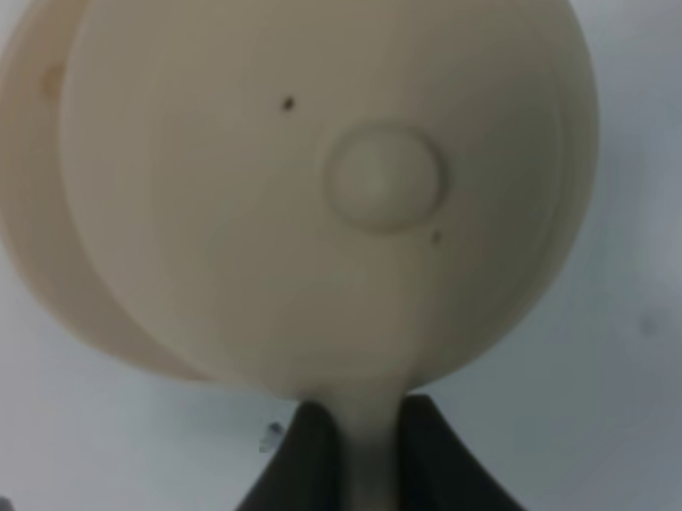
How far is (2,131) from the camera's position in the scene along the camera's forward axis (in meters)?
0.146

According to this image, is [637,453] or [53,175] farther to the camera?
[637,453]

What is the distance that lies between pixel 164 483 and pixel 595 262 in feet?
0.461

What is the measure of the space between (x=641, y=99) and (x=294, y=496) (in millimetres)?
164

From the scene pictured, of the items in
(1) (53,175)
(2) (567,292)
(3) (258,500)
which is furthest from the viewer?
(2) (567,292)

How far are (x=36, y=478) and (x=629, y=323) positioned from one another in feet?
0.588

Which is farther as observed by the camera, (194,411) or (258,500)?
(194,411)

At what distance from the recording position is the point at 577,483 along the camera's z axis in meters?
0.235

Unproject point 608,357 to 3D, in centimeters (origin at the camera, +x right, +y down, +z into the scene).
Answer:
(8.6, 3.3, 22.3)

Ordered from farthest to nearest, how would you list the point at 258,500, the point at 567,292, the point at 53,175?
the point at 567,292 > the point at 53,175 > the point at 258,500

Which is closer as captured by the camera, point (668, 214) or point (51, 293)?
point (51, 293)

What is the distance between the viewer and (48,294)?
0.158 m

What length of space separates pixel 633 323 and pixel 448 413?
6.8 centimetres

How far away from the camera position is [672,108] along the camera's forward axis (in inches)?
8.00

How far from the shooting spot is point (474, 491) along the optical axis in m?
0.085

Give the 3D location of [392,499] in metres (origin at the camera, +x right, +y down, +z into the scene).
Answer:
(0.008, 0.039, 0.110)

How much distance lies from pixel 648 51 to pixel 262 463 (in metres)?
0.159

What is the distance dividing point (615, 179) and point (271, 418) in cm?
12.1

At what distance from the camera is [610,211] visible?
0.679 feet

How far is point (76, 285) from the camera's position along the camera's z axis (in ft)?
0.519

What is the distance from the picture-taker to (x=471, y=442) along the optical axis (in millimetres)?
216

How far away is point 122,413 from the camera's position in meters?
0.176

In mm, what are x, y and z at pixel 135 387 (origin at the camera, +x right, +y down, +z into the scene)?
(-53, 34, 176)
